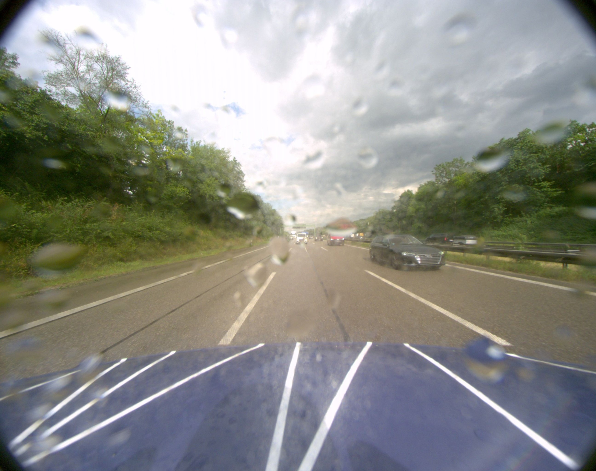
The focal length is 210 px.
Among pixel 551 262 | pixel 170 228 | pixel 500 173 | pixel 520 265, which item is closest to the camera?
pixel 551 262

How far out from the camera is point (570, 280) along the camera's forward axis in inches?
234

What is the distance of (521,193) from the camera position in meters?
33.4

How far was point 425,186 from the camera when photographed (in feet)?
189

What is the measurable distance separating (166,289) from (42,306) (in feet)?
9.18

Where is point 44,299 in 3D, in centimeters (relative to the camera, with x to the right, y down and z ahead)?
(-770, 186, 633)

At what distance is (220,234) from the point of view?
3624 cm

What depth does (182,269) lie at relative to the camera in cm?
1147

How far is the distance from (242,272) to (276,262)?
3.62 m

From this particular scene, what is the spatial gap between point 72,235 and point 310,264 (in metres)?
12.7

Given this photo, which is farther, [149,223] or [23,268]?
[149,223]

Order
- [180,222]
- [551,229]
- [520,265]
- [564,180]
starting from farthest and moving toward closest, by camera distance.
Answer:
1. [564,180]
2. [551,229]
3. [180,222]
4. [520,265]

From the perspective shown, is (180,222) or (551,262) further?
(180,222)

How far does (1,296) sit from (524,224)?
5155cm

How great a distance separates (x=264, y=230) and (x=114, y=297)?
6329 cm

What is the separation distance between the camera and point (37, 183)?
42.7 feet

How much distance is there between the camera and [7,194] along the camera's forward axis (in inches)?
448

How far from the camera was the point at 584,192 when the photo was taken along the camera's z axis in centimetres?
3200

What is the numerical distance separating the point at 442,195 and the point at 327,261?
56.2 m

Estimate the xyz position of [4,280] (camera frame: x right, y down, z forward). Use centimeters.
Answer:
(-1122, 163, 797)

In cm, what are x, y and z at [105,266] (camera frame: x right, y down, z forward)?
(-1112, 162, 1201)

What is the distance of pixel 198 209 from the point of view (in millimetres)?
32223
